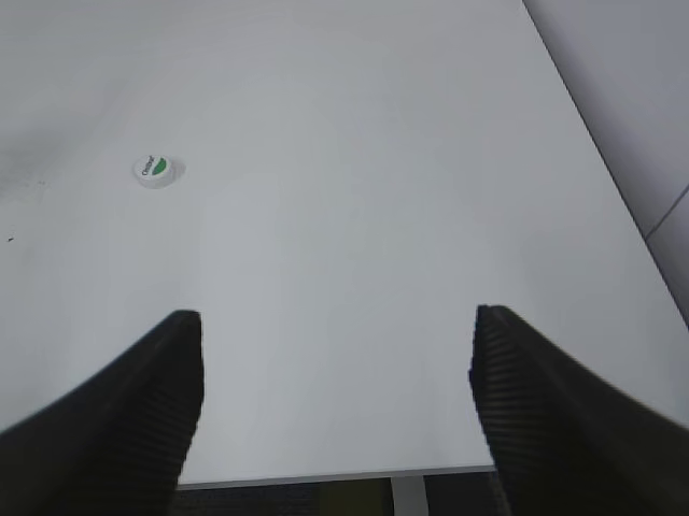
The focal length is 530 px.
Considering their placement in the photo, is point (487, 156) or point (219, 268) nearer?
point (219, 268)

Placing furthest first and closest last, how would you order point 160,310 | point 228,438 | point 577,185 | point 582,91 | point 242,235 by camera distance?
point 582,91 → point 577,185 → point 242,235 → point 160,310 → point 228,438

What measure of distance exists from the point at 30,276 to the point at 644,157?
518 mm

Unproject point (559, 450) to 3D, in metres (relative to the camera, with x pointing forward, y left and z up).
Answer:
(0.081, -0.032, -0.032)

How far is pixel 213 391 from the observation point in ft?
1.13

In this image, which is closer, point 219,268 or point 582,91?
point 219,268

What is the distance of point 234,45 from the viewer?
0.57 meters

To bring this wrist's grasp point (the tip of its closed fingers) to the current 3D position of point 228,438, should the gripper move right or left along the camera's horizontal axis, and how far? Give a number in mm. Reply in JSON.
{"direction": "left", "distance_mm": 72}

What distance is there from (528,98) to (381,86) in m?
0.15

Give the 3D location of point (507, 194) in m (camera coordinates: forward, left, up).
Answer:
(0.456, -0.138, 0.038)

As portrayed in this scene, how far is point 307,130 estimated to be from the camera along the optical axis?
494 millimetres

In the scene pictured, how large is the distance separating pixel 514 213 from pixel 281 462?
0.878 feet

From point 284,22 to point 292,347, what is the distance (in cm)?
39.5

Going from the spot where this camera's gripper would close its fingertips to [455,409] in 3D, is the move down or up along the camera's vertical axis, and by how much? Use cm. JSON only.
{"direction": "down", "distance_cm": 8.5}

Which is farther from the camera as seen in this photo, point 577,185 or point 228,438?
point 577,185

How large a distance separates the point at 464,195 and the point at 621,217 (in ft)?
0.43

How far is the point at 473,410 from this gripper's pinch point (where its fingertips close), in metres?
0.25

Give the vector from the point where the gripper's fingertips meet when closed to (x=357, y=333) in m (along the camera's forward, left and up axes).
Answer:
(0.251, -0.009, -0.042)

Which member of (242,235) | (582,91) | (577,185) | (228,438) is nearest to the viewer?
(228,438)

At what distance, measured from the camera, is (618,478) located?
6.4 cm

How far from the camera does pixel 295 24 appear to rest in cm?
59.5

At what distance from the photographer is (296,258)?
40.8 cm

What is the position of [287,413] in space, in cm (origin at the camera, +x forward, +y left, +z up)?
(33.8, 3.8, -11.2)

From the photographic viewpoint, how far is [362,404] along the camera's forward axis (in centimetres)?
34.3

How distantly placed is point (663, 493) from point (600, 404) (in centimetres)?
2.3

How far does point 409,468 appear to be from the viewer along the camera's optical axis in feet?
1.06

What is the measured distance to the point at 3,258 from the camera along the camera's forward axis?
39.7 cm
